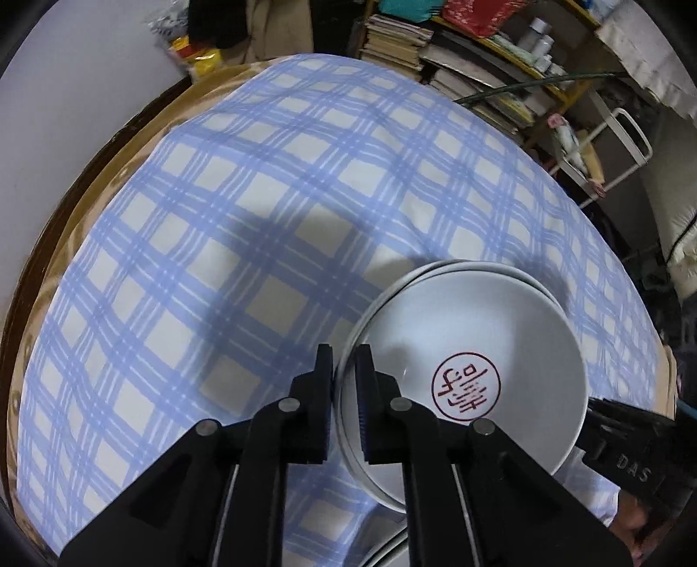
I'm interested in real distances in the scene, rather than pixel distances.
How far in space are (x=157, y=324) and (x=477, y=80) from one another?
3.157 ft

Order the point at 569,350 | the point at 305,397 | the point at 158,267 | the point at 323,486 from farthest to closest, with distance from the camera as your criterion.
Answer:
the point at 158,267 > the point at 323,486 > the point at 569,350 > the point at 305,397

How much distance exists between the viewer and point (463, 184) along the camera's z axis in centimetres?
21.9

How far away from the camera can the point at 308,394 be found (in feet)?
0.277

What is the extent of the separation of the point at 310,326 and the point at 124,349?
133mm

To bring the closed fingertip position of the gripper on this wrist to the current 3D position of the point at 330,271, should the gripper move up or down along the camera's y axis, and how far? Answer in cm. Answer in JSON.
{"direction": "up", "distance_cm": 4.2}

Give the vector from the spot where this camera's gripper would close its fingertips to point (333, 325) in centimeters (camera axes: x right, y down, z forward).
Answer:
(-0.7, -1.0, 2.7)

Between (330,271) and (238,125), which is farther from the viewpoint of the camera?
(238,125)

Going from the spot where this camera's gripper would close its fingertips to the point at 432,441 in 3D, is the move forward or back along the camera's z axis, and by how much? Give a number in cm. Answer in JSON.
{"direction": "back", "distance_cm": 7.1}

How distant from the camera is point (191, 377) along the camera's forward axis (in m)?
0.138

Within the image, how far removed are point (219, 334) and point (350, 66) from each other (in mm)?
344

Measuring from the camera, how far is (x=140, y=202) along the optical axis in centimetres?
17.0

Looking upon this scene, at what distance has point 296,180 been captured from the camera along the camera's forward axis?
0.181 m

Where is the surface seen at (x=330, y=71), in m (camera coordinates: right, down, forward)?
(-0.018, -0.261, 0.255)

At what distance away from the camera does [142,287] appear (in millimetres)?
150

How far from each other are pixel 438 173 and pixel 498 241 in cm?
8.0

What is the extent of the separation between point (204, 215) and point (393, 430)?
6.96 inches

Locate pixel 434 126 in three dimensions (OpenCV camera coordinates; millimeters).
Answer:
(94, -165, 237)

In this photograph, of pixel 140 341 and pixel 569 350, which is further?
pixel 140 341

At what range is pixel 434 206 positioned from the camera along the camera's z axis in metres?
0.203

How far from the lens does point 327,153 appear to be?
0.195m

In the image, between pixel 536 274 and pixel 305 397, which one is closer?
pixel 305 397

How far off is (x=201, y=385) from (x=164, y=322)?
0.048 metres

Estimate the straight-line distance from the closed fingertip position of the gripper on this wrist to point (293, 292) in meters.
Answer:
0.052

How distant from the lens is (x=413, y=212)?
19.5 cm

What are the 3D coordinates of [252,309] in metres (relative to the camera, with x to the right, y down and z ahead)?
(-0.055, 0.015, 0.154)

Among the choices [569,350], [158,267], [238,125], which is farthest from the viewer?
[238,125]
